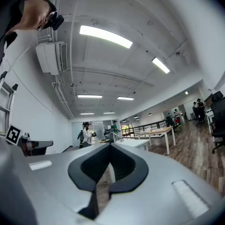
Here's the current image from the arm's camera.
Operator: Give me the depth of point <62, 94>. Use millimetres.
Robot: 2346mm
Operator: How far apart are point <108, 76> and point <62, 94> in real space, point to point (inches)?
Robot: 90.6in
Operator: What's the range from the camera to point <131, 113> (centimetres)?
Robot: 615.1cm
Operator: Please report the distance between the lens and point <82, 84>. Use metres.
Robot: 3.229m
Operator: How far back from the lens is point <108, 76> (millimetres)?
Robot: 3021mm
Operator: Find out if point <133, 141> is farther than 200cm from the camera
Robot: no
